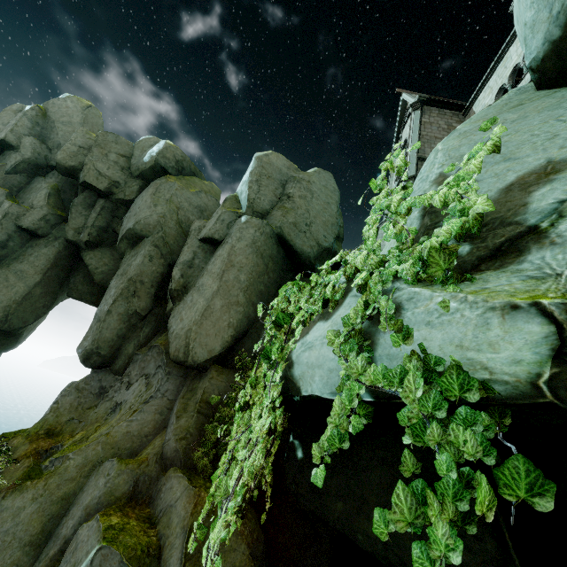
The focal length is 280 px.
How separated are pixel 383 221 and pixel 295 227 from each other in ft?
39.6

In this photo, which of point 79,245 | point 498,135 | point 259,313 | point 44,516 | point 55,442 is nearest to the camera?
point 498,135

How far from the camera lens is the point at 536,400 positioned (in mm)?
1312

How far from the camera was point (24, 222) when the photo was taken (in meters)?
11.6

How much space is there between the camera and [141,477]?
579cm

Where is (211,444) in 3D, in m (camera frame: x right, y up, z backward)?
(-1.55, -3.46, -6.09)

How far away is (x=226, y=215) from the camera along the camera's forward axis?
9500 millimetres

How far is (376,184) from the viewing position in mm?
3111

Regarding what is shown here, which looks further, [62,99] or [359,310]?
[62,99]

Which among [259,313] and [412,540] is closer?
[412,540]

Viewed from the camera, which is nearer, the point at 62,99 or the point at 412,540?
the point at 412,540

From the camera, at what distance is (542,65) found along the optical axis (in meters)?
2.80

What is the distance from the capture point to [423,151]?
17.2 meters

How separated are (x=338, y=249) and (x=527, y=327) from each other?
10.6 m

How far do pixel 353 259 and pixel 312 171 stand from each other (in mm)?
10484

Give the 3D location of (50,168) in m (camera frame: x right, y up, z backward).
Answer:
(-11.34, 5.57, -13.77)

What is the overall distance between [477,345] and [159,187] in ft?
39.5

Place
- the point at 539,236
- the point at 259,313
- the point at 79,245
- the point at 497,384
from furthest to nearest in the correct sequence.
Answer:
the point at 79,245
the point at 259,313
the point at 539,236
the point at 497,384

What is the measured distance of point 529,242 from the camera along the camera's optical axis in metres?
1.79

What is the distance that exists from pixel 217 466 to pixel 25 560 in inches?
143

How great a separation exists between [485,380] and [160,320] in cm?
1008

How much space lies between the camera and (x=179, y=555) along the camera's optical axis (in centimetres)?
422

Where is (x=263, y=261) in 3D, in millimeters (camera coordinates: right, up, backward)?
(-623, 678, -8859)
